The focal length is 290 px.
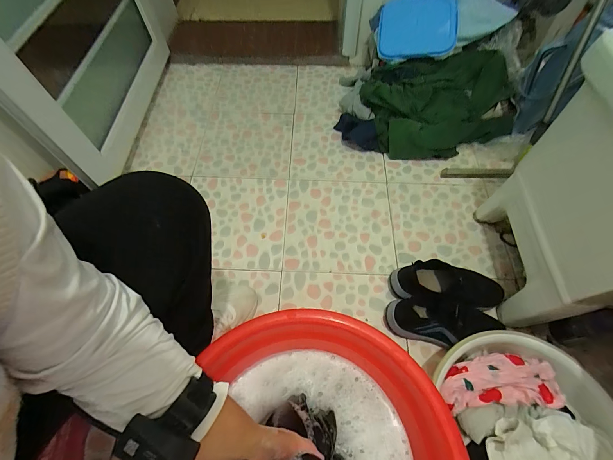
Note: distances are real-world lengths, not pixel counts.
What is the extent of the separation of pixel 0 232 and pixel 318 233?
0.654 meters

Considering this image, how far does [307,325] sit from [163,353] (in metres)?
0.272

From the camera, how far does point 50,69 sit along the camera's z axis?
0.887 metres

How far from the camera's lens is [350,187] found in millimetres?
868

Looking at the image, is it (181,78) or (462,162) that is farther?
(181,78)

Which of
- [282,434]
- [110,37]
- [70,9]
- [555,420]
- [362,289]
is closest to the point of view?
[282,434]

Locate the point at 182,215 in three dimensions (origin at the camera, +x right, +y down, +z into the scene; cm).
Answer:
(-17.1, -2.0, 39.8)

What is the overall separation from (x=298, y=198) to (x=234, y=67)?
0.587 m

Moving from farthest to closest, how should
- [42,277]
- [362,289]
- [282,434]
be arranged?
[362,289] → [282,434] → [42,277]

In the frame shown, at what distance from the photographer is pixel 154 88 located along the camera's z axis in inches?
40.18

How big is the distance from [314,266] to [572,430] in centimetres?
55.9

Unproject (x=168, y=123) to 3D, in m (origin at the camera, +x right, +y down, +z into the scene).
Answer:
(-0.441, -0.340, 0.924)

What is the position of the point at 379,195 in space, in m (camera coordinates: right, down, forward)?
(0.216, -0.101, 0.856)

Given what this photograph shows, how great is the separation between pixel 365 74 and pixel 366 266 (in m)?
0.755

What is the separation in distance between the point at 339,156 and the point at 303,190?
178 mm

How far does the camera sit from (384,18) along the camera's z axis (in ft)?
3.357

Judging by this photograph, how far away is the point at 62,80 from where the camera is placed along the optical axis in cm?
89.9

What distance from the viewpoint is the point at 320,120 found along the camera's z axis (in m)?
1.005

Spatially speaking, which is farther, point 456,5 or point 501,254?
point 456,5

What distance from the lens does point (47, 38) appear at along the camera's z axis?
2.808 feet

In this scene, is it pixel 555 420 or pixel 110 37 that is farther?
pixel 110 37

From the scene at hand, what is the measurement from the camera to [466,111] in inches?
35.98

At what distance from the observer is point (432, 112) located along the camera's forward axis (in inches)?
34.63
